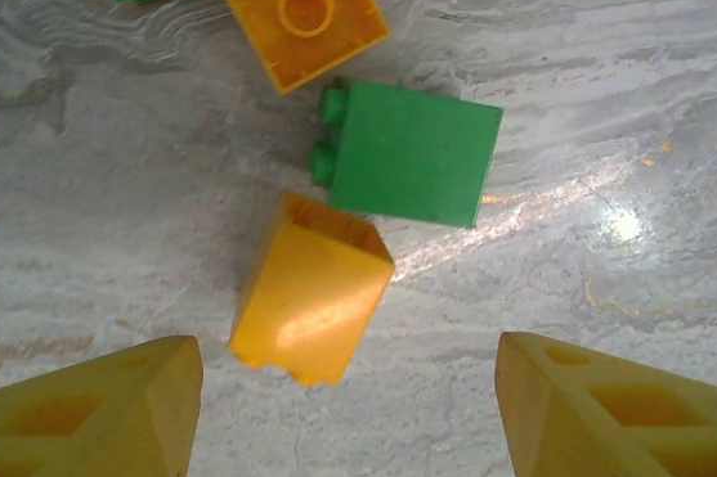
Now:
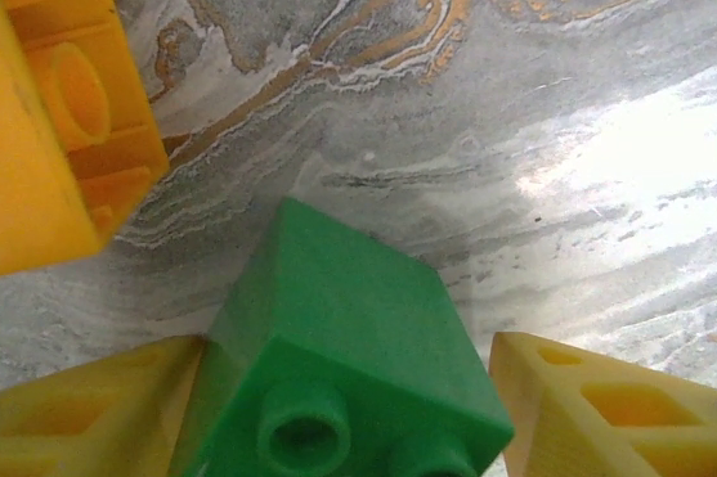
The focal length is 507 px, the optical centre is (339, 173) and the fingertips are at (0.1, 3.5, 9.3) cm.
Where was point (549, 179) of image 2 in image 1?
[552, 33]
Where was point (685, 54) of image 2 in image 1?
out of view
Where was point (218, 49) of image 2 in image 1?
out of view
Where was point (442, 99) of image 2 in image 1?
out of view
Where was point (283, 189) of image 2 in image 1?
[403, 14]
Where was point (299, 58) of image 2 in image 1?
out of view
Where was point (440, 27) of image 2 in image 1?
out of view
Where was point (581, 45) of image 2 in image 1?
out of view
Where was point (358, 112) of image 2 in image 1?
out of view
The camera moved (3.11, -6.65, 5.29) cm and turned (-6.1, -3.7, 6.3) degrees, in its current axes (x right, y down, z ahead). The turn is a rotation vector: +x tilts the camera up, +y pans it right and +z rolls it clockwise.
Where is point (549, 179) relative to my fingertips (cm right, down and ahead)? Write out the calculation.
Match in image 1: (552, 33)
Lens distortion: small
Corrected for the turn = (552, 33) rotated by (6.1, 3.7, -6.3) degrees = (580, -59)
Parallax in y = -59 - 179 = -238 px
Pixels from centre = -59 - 173 = -232 px
Depth = (focal length · move down - pixels from centre · move ahead) / parallax = (507 · (-6.65) - (-232) · 5.29) / (-238) = (-3371.55 - (-1227.28)) / (-238) = -2144.27 / (-238) = 9.0 cm
Right of the camera = (x - centre x) · depth / focal length = (549 - 339) · 9.0 / 507 = 3.7 cm
Down from the camera = (y - centre y) · depth / focal length = (179 - 173) · 9.0 / 507 = 0.1 cm
Offset = (right, down, depth) - fingertips = (3.7, 0.1, 9.0) - (0.1, 3.5, 9.3) = (3.6, -3.4, -0.3) cm
Is that point where the fingertips would close? no
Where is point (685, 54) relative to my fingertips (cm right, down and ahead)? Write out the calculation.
Match in image 1: out of view, so can't triangulate
Estimated depth ≈ 8.4 cm
Right of the camera = (x - centre x) · depth / focal length = (685 - 339) · 8.4 / 507 = 5.7 cm
Down from the camera = (y - centre y) · depth / focal length = (54 - 173) · 8.4 / 507 = -2.0 cm
Offset = (right, down, depth) - fingertips = (5.7, -2.0, 8.4) - (0.1, 3.5, 9.3) = (5.6, -5.5, -0.9) cm
Is that point where the fingertips would close? no
